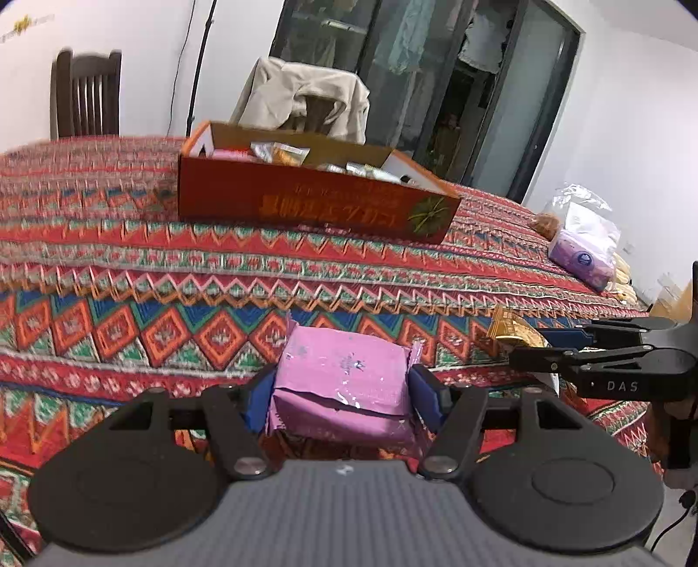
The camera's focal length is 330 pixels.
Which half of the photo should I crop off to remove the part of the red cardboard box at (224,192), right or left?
Left
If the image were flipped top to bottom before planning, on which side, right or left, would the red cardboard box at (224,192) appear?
Left
